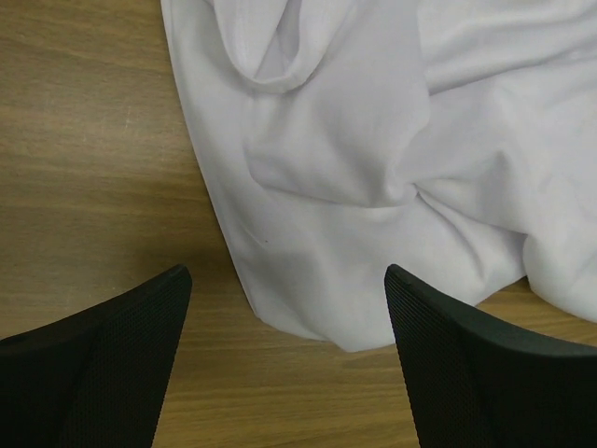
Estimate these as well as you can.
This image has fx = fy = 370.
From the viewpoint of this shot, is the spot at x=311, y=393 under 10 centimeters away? no
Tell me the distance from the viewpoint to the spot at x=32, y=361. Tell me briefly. It's about 6.3 centimeters away.
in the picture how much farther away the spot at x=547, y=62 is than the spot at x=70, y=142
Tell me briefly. The spot at x=547, y=62 is 5.9 centimeters farther back.
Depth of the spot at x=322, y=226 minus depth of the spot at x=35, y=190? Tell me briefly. The spot at x=322, y=226 is farther by 4.2 centimeters.
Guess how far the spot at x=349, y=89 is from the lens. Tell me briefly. Around 17.0 centimeters.
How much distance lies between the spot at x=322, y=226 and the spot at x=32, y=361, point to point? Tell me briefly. ~15.2 centimeters
